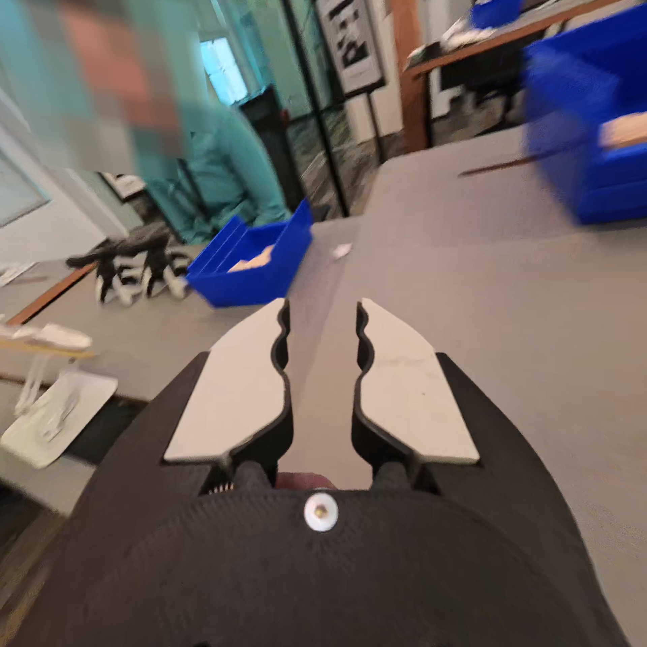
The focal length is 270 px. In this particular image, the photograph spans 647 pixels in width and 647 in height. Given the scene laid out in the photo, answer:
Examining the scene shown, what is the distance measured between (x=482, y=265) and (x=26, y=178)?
5400 mm

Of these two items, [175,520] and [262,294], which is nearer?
[175,520]

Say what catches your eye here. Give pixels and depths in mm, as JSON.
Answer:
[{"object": "grey table", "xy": [490, 280], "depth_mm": 281}, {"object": "big blue bin", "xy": [595, 140], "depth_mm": 231}]

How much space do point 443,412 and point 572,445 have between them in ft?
0.535

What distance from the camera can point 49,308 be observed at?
1005 mm

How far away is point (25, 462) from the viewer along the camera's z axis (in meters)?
0.484

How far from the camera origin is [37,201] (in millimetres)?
3578

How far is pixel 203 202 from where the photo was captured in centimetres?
85.6

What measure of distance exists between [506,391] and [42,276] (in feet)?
5.548

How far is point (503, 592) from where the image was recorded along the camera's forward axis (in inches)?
1.59

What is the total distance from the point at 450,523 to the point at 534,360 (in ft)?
0.707

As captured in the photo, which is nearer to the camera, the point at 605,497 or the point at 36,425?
the point at 605,497

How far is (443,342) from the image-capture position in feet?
0.811

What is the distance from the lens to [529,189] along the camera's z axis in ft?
1.212

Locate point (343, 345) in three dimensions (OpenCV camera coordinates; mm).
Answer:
(21, 23, 283)

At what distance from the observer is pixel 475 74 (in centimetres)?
126.3

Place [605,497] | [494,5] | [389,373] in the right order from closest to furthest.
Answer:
[389,373] < [605,497] < [494,5]

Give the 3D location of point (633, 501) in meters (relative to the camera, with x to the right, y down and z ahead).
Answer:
(0.164, 0.095, 0.144)
